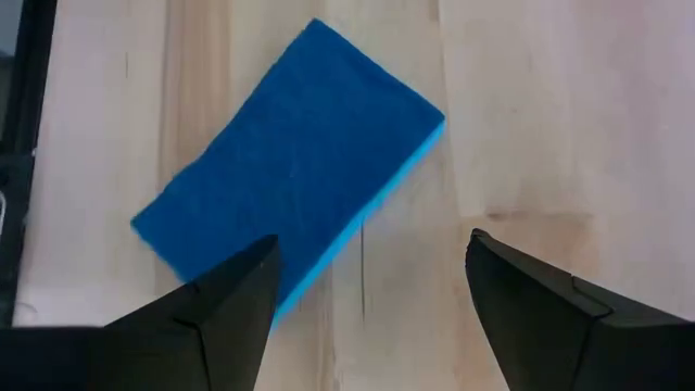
**Question:** Find the distance between the spot at pixel (x=518, y=350) and the camera.
**Answer:** Around 79 millimeters

**Question:** Find the distance between the spot at pixel (x=434, y=41) and the camera.
**Answer:** Around 139 millimeters

**Question:** Find the distance between the spot at pixel (x=245, y=196) and the camera.
**Answer:** Around 125 millimeters

**Question:** Find the distance between the spot at pixel (x=147, y=21) and the camera.
**Answer:** Around 167 millimeters

